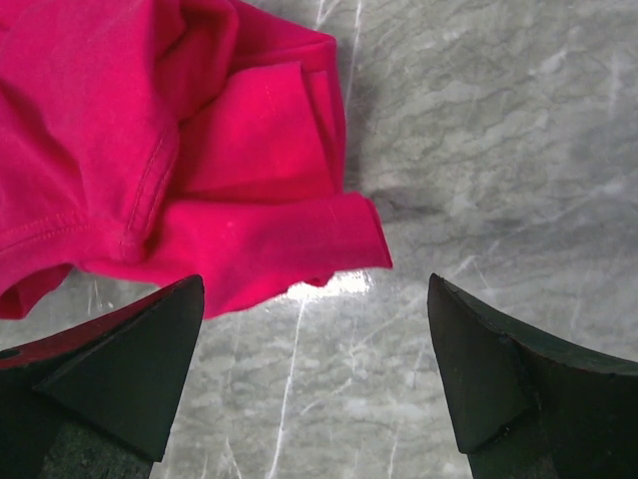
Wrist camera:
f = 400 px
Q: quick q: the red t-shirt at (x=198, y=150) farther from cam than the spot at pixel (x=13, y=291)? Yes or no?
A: no
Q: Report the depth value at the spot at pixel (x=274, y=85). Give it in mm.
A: 162 millimetres.
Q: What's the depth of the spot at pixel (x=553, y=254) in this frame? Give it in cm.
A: Maybe 19.7 centimetres.
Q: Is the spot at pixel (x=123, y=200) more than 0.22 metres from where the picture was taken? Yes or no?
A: no
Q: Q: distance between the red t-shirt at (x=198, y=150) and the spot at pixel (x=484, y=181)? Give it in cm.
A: About 14.1 centimetres.
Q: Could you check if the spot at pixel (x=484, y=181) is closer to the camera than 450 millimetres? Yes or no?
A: yes
